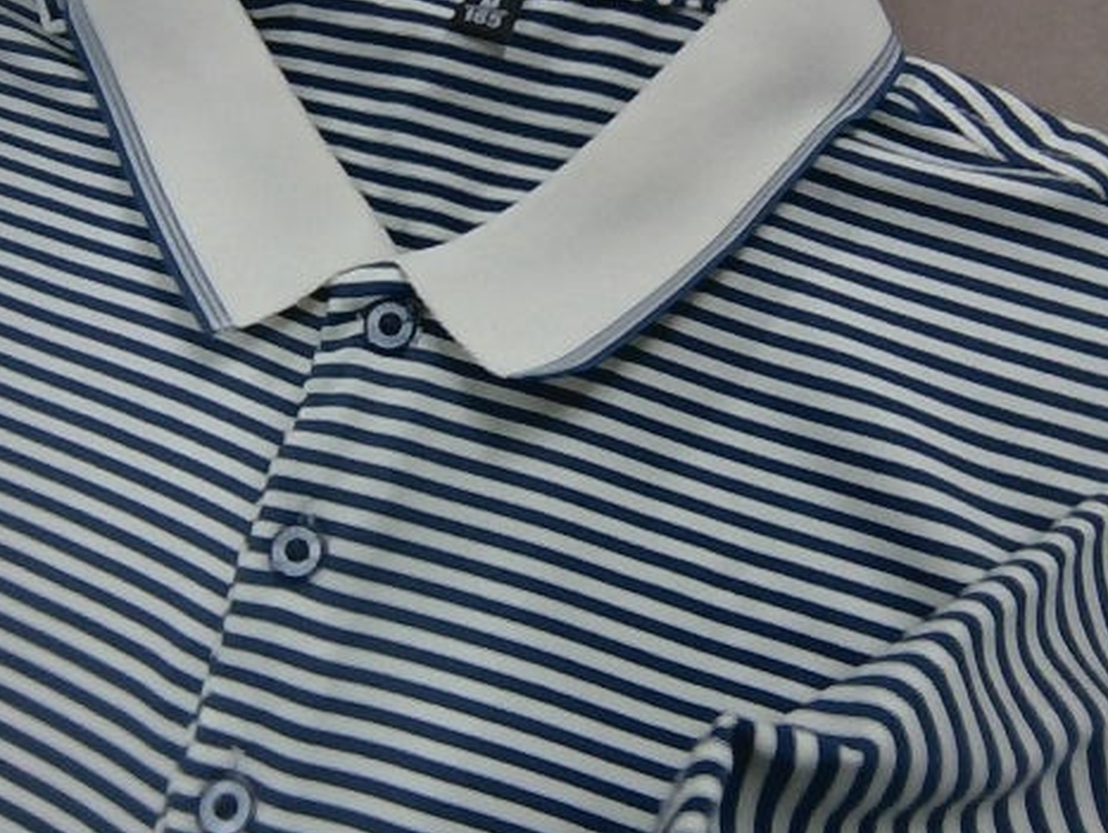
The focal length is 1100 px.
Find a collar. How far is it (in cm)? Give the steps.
Position in the image: (260, 217)
Edges: (105, 105), (825, 140)
Span in the image = sqrt((825 - 105)^2 + (140 - 105)^2) = 721 px
Physical span ≈ 16.5 cm
Depth = focal length * physical span / span in the image = 1100 * 16.5 / 721 = 25.2 cm
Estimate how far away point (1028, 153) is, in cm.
23.1
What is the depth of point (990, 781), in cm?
18.9
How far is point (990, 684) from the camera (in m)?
0.193
